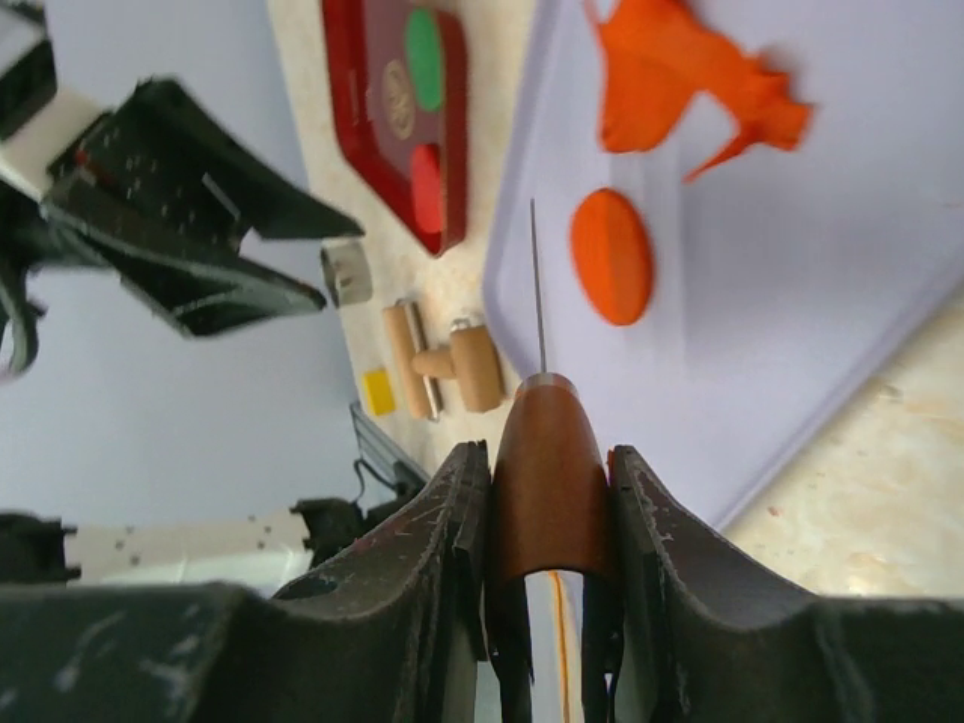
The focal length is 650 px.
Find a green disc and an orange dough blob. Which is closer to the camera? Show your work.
Green disc: pixel (424, 48), depth ≈ 41.5 cm
Orange dough blob: pixel (610, 240), depth ≈ 31.1 cm
Comparison: 31.1 < 41.5
Answer: orange dough blob
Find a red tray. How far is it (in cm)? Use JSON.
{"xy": [383, 124], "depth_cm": 54.0}
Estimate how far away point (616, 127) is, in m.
0.28
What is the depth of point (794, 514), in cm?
26.7
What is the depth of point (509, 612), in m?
0.10
